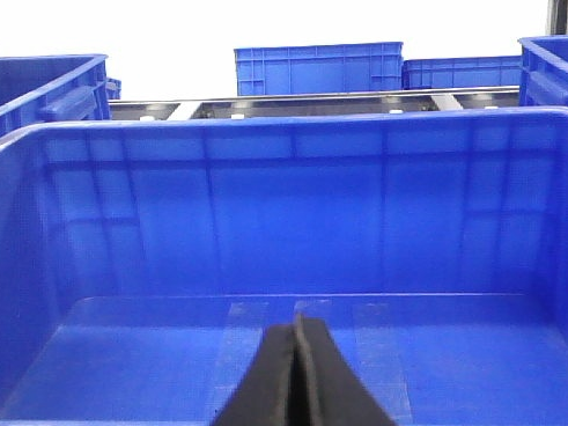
1. Estimate depth: the spot at (233, 259). In cm, please.
48.8 cm
2. Estimate depth: the spot at (56, 222). In cm, please.
47.2 cm
3. Estimate depth: the spot at (27, 168). In cm, please.
43.6 cm
4. Estimate depth: the spot at (209, 168). In cm, please.
45.3 cm
5. Estimate depth: the spot at (486, 230). In cm, please.
46.4 cm
6. Estimate depth: the spot at (346, 101). In cm, please.
110.8 cm
